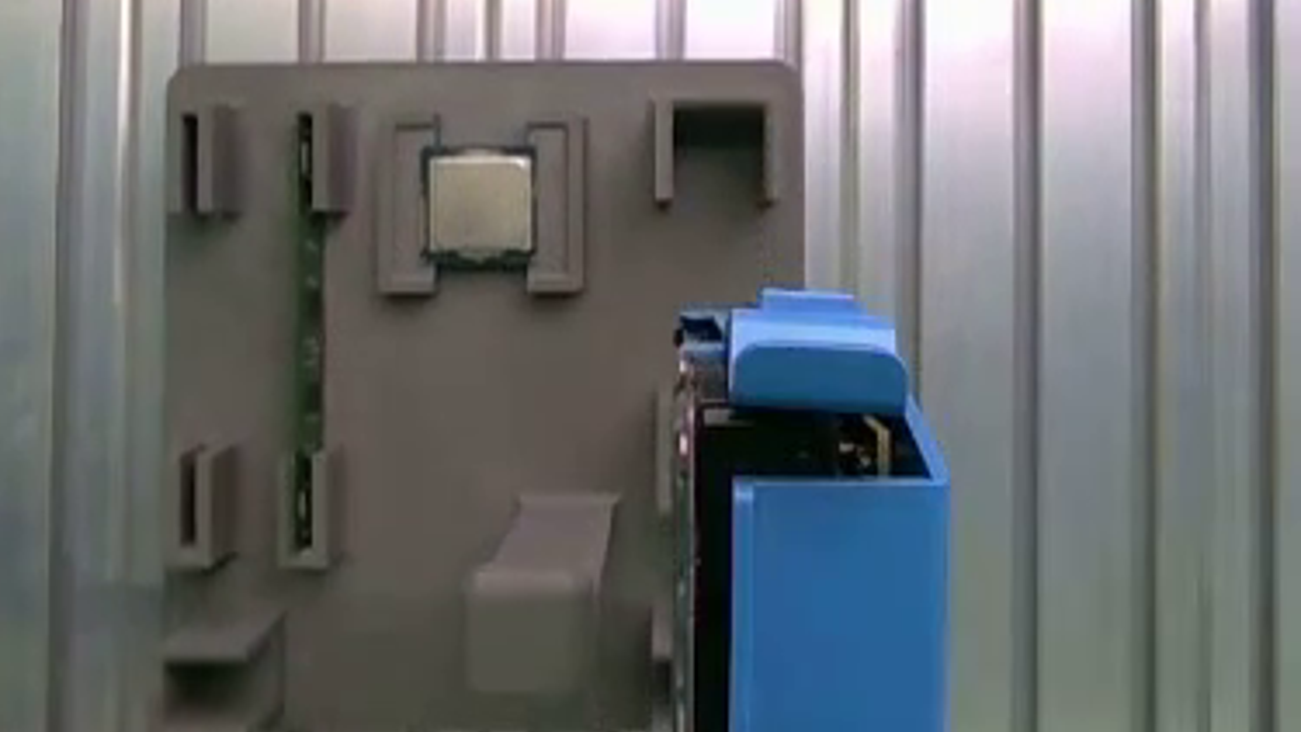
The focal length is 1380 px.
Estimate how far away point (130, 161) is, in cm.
45.0
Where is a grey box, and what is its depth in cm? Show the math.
Location: (442, 261)
Endpoints: (482, 67), (482, 730)
Span in the image = 730 - 67 = 663 px
Real span ~ 21.4 cm
Distance from the camera = focal length * real span / span in the image = 1380 * 21.4 / 663 = 44.5 cm
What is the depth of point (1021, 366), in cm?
45.4
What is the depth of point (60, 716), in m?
0.444
